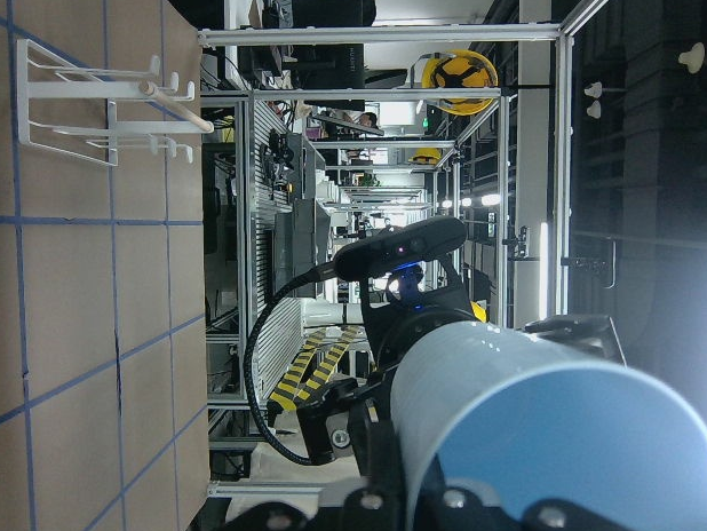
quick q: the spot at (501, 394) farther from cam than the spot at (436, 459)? Yes
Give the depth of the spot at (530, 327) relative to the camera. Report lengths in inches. About 10.1 inches
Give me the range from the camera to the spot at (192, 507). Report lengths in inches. About 51.1 inches
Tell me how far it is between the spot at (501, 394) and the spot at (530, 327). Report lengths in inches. About 3.5 inches
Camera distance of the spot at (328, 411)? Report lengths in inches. About 9.4 inches
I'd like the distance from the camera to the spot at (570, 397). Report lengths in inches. About 6.5 inches
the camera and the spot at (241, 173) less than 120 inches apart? Yes
